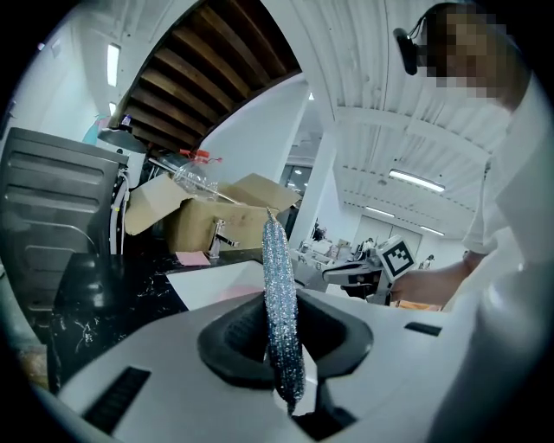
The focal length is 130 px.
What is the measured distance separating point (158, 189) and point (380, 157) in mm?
3333

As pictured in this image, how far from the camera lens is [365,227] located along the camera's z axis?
177.79 inches

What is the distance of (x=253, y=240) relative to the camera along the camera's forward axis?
30.99 inches

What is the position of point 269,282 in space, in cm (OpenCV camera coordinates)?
(-0.7, 4.2, 8.8)

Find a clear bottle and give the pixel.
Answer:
(195, 180)

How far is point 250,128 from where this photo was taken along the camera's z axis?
1.384 metres

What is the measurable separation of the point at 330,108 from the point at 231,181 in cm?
160.3

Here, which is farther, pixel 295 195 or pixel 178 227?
pixel 295 195

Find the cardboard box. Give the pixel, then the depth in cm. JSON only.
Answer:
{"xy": [192, 227], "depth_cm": 45.7}

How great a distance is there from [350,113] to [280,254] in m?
2.285

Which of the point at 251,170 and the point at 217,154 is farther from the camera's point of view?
the point at 217,154

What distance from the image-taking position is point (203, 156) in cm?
55.9

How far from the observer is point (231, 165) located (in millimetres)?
1446

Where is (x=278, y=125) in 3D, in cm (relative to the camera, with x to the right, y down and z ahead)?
(-1.0, -103.4, 119.2)

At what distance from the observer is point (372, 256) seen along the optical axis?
0.812ft

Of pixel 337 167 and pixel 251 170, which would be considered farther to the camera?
pixel 337 167

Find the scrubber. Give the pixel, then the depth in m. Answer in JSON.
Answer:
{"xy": [280, 294], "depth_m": 0.083}

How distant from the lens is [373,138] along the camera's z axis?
5.734ft

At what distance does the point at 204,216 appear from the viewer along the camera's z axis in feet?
1.558

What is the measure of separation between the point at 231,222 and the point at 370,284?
572 mm
